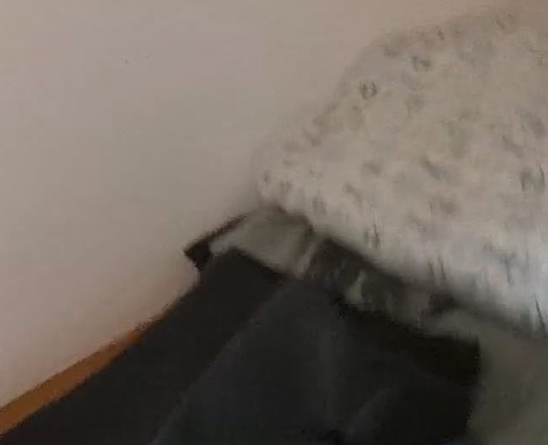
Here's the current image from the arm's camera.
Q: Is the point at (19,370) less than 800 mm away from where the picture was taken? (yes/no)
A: Yes
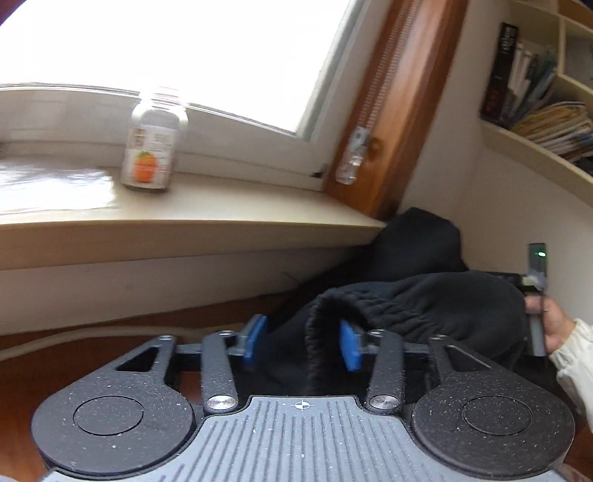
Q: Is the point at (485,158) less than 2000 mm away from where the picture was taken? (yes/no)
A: Yes
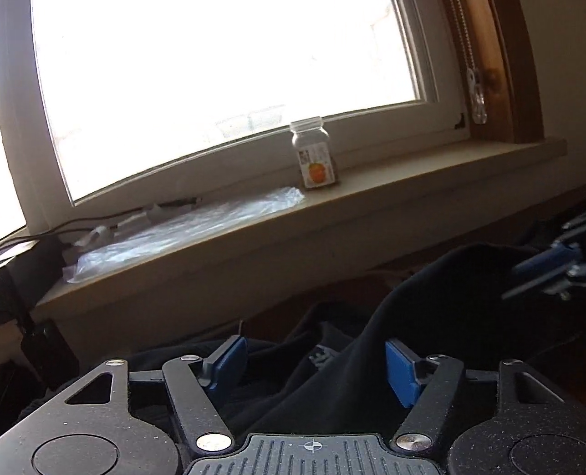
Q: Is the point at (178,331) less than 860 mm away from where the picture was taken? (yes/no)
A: Yes
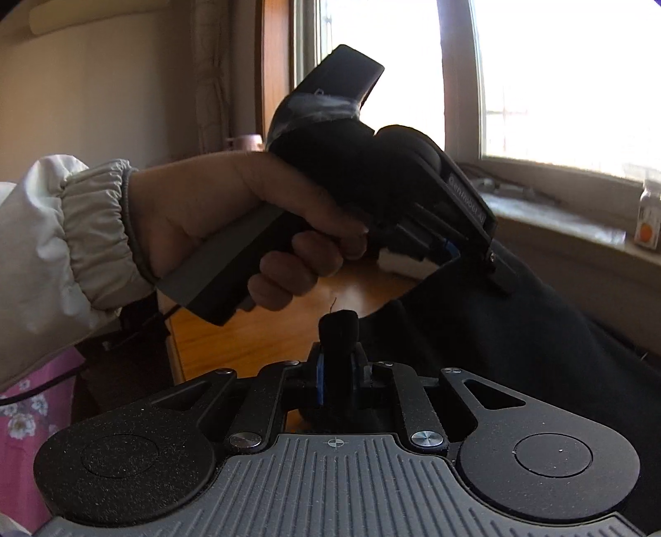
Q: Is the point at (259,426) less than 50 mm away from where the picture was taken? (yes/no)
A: No
